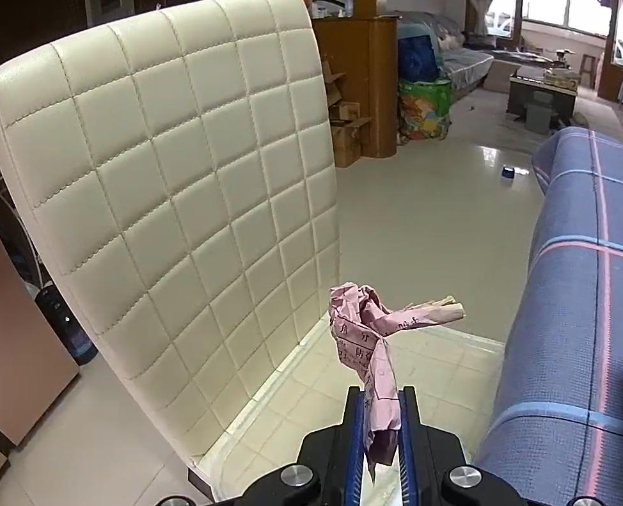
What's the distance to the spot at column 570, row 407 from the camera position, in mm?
149 millimeters
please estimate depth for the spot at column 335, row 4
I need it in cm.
208.2 centimeters
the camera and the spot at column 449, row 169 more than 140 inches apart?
no
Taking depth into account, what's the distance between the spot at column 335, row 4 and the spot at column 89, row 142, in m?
2.320 meters
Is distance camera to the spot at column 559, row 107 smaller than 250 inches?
yes
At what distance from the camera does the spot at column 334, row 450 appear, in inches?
3.3 inches
